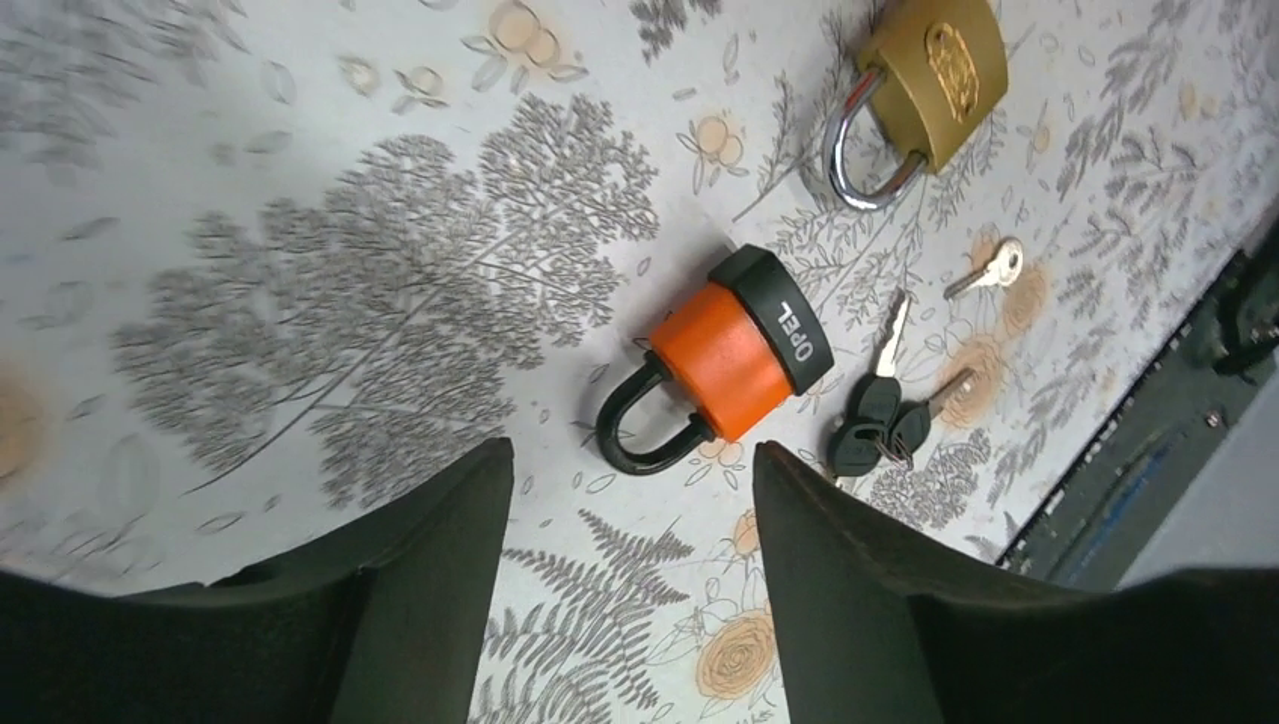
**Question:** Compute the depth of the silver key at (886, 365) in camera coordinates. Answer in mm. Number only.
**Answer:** 240

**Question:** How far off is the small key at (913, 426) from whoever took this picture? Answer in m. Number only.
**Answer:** 0.253

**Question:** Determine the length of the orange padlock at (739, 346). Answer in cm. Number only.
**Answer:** 7.1

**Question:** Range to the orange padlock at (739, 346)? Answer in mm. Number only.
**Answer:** 181

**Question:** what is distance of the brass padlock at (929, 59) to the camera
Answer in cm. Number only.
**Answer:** 18.8

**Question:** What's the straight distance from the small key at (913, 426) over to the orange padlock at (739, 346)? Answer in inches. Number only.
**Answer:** 4.4

